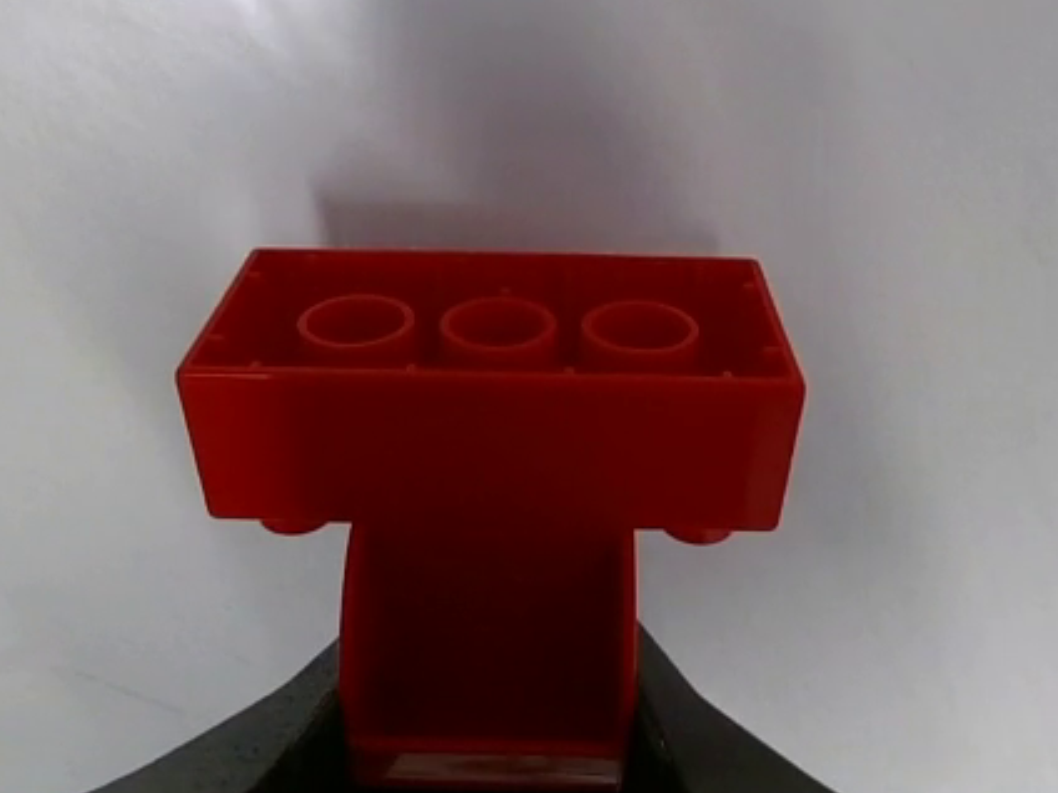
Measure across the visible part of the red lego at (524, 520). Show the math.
Physical size ≈ 6.0 cm
Endpoints: (215, 514), (774, 525)
Size in the image = sqrt((774 - 215)^2 + (525 - 514)^2) = 559 px
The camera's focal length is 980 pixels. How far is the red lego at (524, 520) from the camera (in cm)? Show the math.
Depth = focal length * physical size / size in the image = 980 * 6.0 / 559 = 10.5 cm
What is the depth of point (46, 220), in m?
0.137
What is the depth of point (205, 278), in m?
0.143
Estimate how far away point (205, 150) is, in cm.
13.2
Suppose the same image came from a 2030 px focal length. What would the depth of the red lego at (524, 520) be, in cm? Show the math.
Depth = focal length * physical size / size in the image = 2030 * 6.0 / 559 = 21.8 cm
